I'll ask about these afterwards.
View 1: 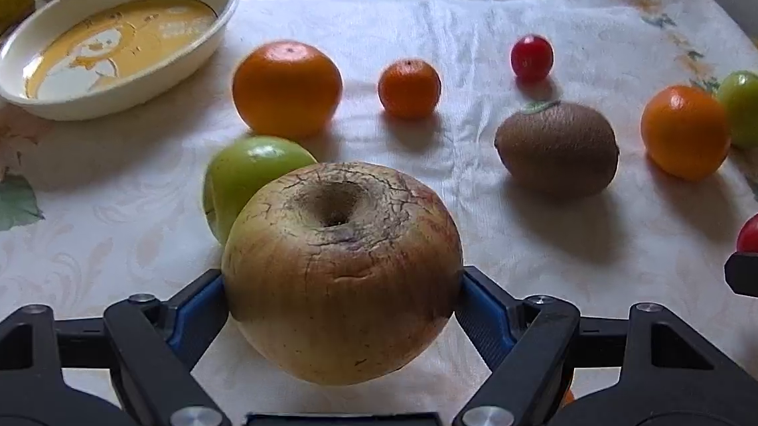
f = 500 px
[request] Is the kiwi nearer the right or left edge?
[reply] right
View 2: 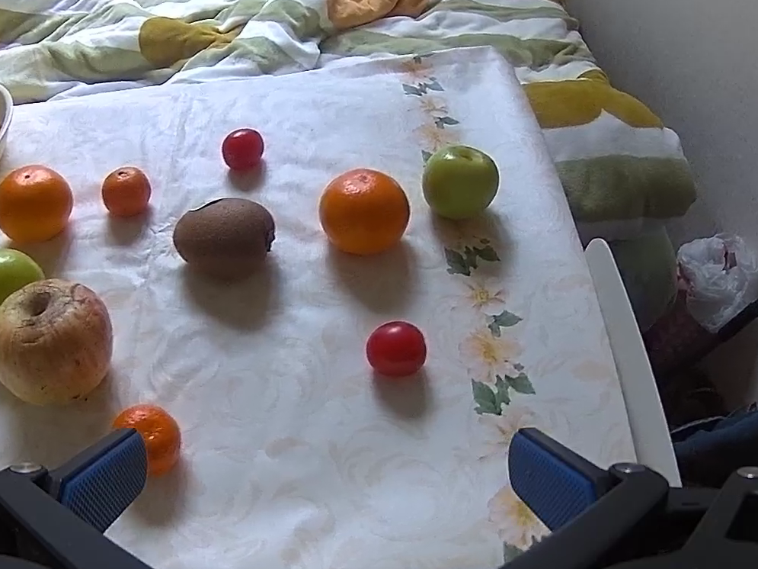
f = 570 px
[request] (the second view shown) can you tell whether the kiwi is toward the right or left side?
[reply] left
